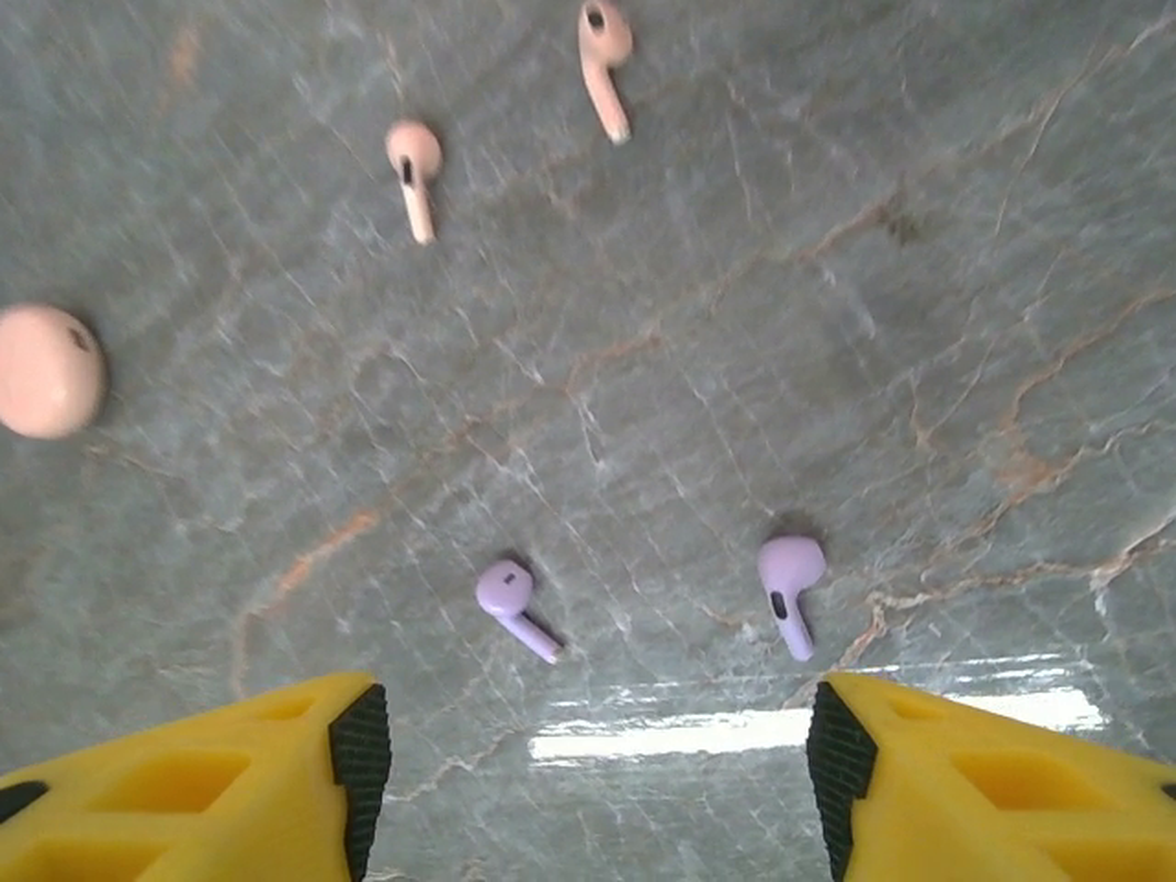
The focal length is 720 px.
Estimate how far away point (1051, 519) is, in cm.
16.3
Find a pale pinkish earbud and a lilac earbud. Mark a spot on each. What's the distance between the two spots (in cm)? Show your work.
Pale pinkish earbud: at (607, 37), depth ≈ 17.4 cm
Lilac earbud: at (791, 561), depth ≈ 17.5 cm
Difference in the image plane ≈ 13.5 cm
Depth difference = 17.5 − 17.4 = 0.1 cm
Total distance = √(difference in the image plane² + depth difference²) = √(13.5² + 0.1²) = 13.5 cm
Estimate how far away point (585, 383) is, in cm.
20.1
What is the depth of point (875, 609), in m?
0.179
